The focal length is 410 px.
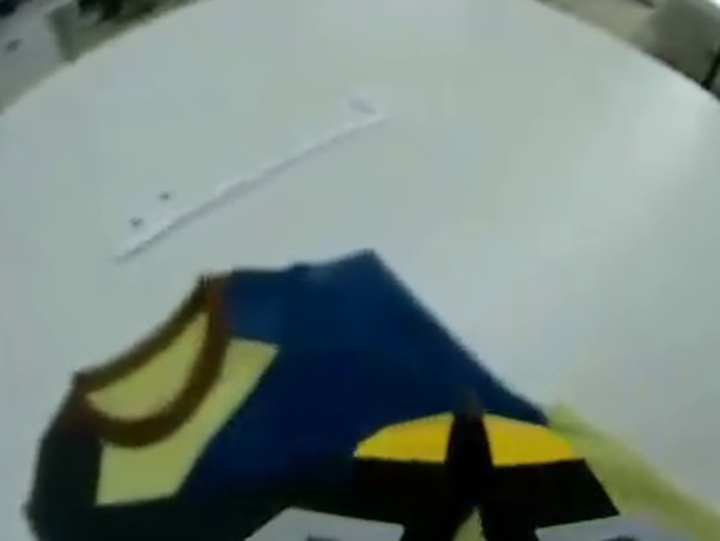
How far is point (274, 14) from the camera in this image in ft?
1.79

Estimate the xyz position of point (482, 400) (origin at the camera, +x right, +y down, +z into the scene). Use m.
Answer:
(0.063, 0.071, 0.203)

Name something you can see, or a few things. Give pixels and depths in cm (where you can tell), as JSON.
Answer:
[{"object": "thin clear strip", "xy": [239, 169]}, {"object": "brown-trimmed yellow collar", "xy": [163, 373], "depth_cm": 22.9}]

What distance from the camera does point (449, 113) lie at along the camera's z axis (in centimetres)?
36.0

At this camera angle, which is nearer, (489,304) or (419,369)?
(419,369)

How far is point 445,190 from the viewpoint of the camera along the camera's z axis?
0.992ft

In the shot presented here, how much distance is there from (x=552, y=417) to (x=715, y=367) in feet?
0.44

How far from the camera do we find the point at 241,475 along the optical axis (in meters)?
0.19

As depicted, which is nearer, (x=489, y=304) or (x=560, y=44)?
(x=489, y=304)

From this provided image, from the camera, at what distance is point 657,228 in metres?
0.27

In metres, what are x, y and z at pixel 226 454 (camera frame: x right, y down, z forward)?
(-0.078, 0.098, 0.199)

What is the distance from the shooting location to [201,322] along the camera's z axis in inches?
9.69

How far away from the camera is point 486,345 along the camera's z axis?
0.23m

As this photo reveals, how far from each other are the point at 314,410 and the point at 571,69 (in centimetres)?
47.8

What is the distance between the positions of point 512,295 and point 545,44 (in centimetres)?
41.6

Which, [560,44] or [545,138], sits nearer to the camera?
[545,138]

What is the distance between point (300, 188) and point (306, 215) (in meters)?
0.03

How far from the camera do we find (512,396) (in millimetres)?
203
